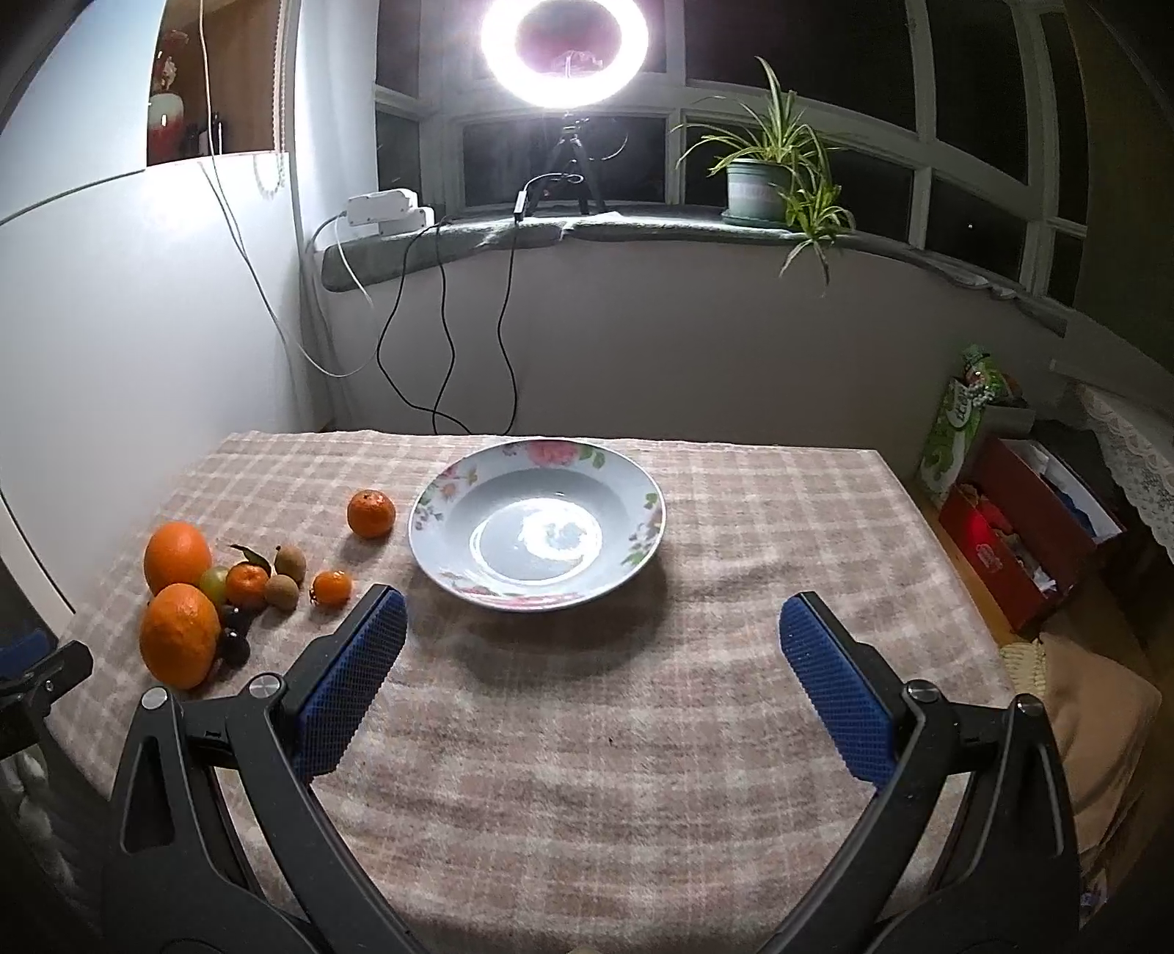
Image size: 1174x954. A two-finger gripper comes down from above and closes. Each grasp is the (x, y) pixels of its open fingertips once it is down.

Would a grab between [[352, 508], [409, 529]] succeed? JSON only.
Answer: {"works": true}

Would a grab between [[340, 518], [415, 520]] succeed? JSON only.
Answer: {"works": true}

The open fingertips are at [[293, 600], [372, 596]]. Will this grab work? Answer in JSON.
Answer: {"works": false, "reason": "blocked"}

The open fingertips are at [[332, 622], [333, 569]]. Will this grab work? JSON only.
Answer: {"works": true}

